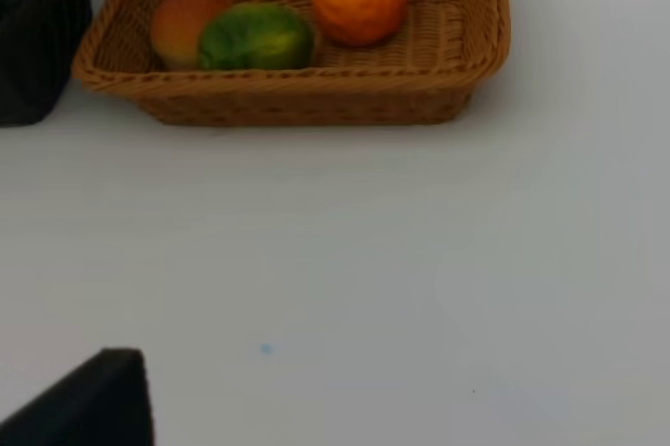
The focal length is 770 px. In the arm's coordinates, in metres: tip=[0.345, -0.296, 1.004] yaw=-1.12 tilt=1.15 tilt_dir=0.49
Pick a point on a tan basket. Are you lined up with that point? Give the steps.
Tan basket: pixel (294, 92)
Going straight down, the gripper lands: below the picture
Gap right in the picture ≈ -0.083 m
Gap up in the picture ≈ 0.321 m
Picture right, in the arm's axes = (cos(yaw), sin(yaw)) = (cos(-1.12), sin(-1.12)) = (0.436, -0.900)
Picture up, in the arm's axes = (-sin(yaw), cos(yaw)) = (0.900, 0.436)
Move = gap right * picture right + gap up * picture up = -0.083 * (0.436, -0.900) + 0.321 * (0.900, 0.436) = (0.253, 0.215) m
Target = tip + move = (0.345, -0.296) + (0.253, 0.215) = (0.598, -0.081) m
Length of the move = sqrt(0.253^2 + 0.215^2) = 0.332 m
Lined up (within 0.02 m)? 0.332 >= 0.02, so no
